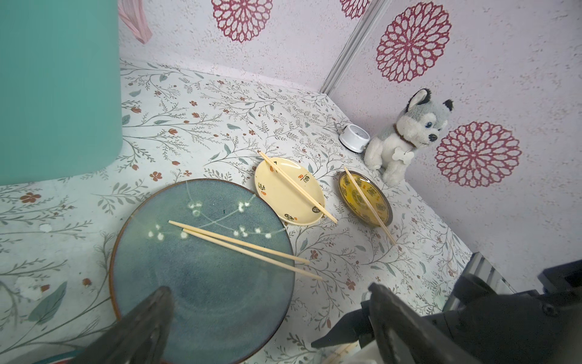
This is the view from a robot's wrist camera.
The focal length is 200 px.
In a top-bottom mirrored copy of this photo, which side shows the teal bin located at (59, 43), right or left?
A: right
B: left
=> B
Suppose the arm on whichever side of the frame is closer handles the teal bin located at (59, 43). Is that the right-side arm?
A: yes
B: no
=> B
